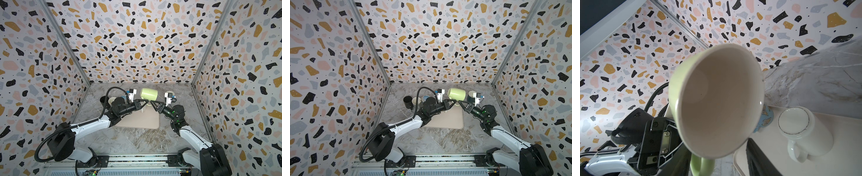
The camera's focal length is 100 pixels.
How much reach is still needed along the approach axis to get level with the white mug at (804, 131)? [cm] Answer: Approx. 8.8 cm.
Am I to the right of the white mug at (804, 131), meaning I should slide left? Answer: No.
